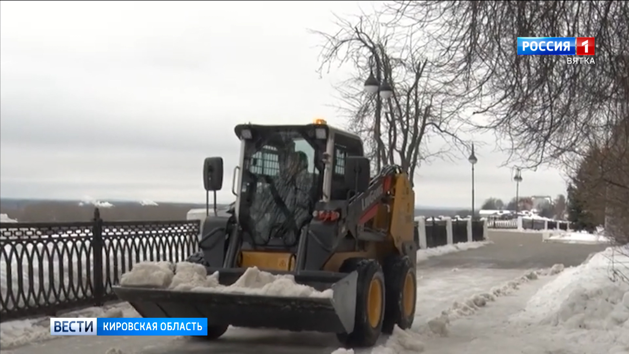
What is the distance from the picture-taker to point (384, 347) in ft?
27.3

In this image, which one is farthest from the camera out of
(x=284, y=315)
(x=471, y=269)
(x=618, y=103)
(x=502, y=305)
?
(x=471, y=269)

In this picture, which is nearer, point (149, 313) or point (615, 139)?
point (149, 313)

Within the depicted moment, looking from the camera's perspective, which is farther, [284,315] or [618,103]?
[618,103]

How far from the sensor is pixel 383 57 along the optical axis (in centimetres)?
2238

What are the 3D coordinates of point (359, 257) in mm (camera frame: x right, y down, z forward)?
(549, 991, 8906)

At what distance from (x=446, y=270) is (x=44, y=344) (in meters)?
12.6

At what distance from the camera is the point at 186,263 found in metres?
8.34

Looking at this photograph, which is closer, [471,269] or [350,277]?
[350,277]

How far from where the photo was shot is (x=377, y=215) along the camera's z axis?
33.1 ft

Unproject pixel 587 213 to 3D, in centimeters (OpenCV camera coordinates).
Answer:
(766, 101, 2033)

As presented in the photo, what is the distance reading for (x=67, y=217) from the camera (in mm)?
12203

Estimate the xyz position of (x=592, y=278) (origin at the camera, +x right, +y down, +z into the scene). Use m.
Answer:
(4.96, 1.81, 12.97)

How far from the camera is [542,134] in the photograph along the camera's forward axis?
10195 mm

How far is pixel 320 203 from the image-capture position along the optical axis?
8.69 meters

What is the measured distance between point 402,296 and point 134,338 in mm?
3532

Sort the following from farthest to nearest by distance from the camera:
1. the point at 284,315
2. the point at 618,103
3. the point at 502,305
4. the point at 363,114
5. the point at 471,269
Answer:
1. the point at 363,114
2. the point at 471,269
3. the point at 502,305
4. the point at 618,103
5. the point at 284,315

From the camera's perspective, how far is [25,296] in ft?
32.6

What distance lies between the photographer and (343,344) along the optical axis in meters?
8.71

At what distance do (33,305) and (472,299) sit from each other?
7061 millimetres

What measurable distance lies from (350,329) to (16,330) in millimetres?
4535

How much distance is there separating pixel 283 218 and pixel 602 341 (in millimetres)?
4071

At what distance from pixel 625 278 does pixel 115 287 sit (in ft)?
24.5
